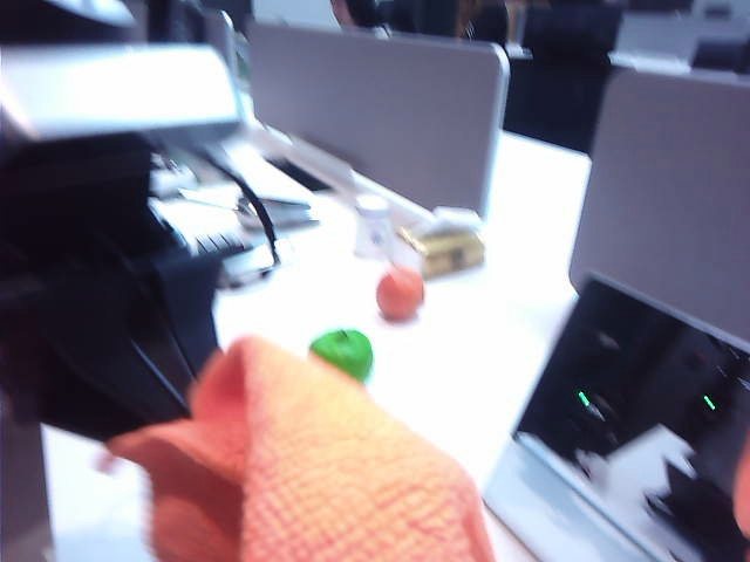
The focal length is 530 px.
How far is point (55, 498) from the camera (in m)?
0.472
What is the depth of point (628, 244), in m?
0.700
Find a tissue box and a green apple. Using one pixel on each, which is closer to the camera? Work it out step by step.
Tissue box: pixel (454, 251), depth ≈ 85.1 cm
Green apple: pixel (345, 348), depth ≈ 57.1 cm
Compare the depths: 57.1 < 85.1
Answer: green apple
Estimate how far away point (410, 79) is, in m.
1.041
